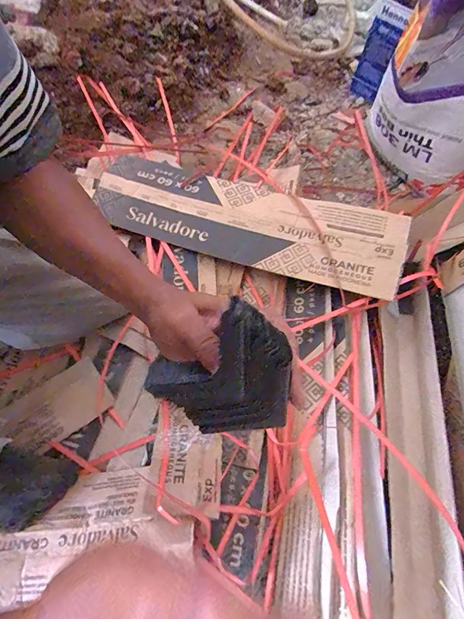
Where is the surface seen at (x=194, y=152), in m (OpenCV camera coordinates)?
(-0.095, -0.391, 0.875)

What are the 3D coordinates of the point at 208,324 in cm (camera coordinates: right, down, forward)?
(-1.9, 1.2, 28.6)

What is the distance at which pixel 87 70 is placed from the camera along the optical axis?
0.837 metres

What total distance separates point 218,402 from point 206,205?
0.489 m

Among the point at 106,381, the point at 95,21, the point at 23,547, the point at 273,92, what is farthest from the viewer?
the point at 273,92

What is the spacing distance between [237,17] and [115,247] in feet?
3.639

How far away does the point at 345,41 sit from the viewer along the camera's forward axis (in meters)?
1.200

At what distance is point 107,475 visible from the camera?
0.508 m

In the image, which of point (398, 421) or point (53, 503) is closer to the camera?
point (53, 503)

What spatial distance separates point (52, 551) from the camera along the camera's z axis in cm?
45.3

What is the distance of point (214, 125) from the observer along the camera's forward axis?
0.920 metres

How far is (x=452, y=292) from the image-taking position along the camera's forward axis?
2.046 feet

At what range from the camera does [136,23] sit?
3.137 ft

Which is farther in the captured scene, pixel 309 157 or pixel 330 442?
pixel 309 157

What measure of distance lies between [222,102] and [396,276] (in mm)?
730

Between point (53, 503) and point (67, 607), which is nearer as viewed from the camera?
point (67, 607)

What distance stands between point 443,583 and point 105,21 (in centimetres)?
130.6

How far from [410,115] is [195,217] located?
19.70 inches

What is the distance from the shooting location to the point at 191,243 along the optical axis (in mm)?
673

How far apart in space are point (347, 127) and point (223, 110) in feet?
1.120

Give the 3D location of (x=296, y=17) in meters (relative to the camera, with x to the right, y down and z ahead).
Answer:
(0.238, -1.080, 1.294)

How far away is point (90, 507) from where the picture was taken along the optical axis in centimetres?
48.0

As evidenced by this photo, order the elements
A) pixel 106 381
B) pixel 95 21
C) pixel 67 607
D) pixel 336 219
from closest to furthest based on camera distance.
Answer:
pixel 67 607 < pixel 106 381 < pixel 336 219 < pixel 95 21
